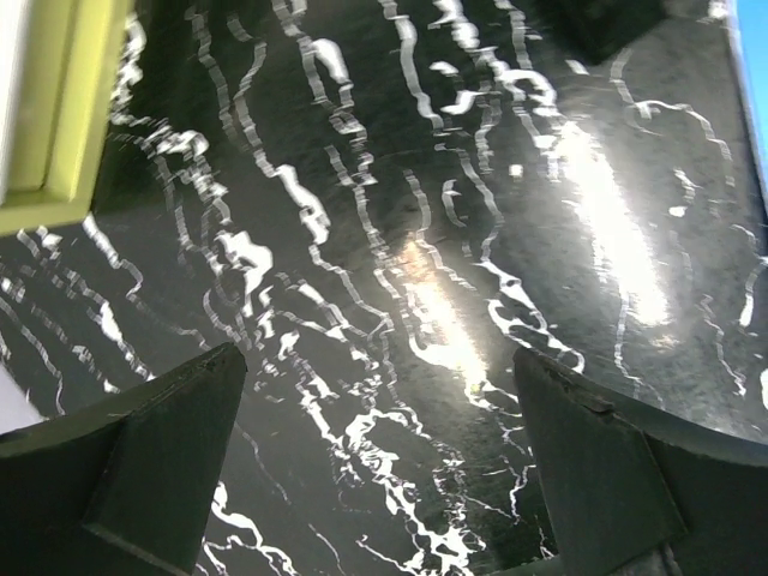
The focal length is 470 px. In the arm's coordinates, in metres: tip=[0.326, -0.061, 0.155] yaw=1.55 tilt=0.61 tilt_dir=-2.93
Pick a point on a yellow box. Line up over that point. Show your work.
Yellow box: pixel (76, 36)
Going straight down, the gripper lands at: (420, 261)
Offset right in the image ≈ -0.198 m
Offset up in the image ≈ 0.126 m
Image right, in the arm's axes = (cos(yaw), sin(yaw)) = (cos(1.55), sin(1.55)) = (0.021, 1.000)
Image up, in the arm's axes = (-sin(yaw), cos(yaw)) = (-1.000, 0.021)
Move = offset right · image right + offset up · image up = -0.198 · (0.021, 1.000) + 0.126 · (-1.000, 0.021) = (-0.130, -0.195) m
Goal = tip + move = (0.326, -0.061) + (-0.130, -0.195) = (0.196, -0.256) m
Distance to move = √((-0.130)² + (-0.195)²) = 0.234 m
Lined up already (within 0.02 m)? 0.234 ≥ 0.02, so no
